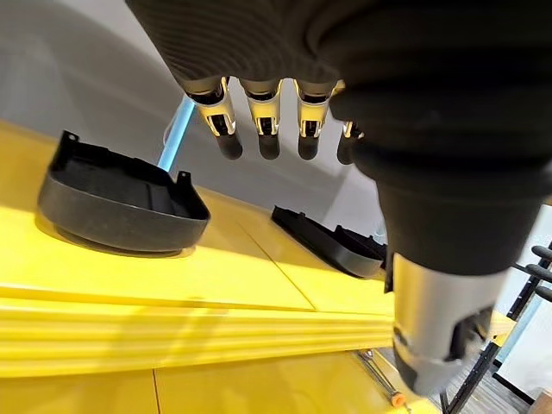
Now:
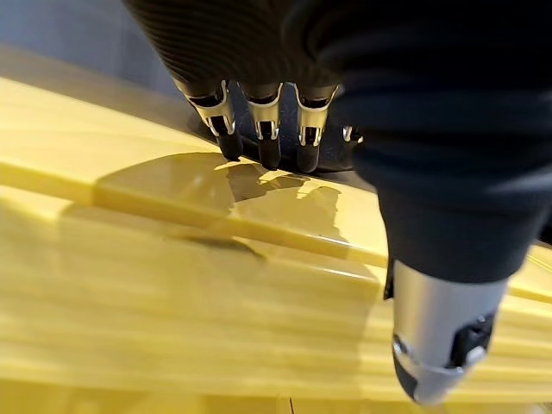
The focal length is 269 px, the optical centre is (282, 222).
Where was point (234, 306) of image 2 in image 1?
[107, 331]
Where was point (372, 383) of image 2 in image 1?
[177, 356]
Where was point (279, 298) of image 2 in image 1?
[128, 325]
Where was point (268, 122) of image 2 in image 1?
on the gripper
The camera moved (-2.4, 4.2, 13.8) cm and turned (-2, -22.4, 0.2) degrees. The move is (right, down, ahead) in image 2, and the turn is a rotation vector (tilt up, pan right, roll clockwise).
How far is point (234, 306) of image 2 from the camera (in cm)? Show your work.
Match in image 1: (107, 331)
Lens distortion: small
Without the rotation = (107, 331) rotated by (2, 22.4, -0.2) degrees = (233, 306)
Shift in x = 233 − 234 = -1 px, too small to triangulate
Estimated depth ≈ 6.9 cm
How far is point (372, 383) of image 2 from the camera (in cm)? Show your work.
Match in image 1: (177, 356)
Lens distortion: small
Without the rotation = (177, 356) rotated by (2, 22.4, -0.2) degrees = (288, 336)
Shift in x = 288 − 372 = -84 px
Pixels from centre = 288 − 282 = 6 px
Depth = (focal length × move right − pixels from centre × move ahead) ÷ shift = (269 × (-2.4) − 6 × 13.8) ÷ (-84) = (-645.6 − 82.8) ÷ (-84) = -728.4 ÷ (-84) = 8.7 cm
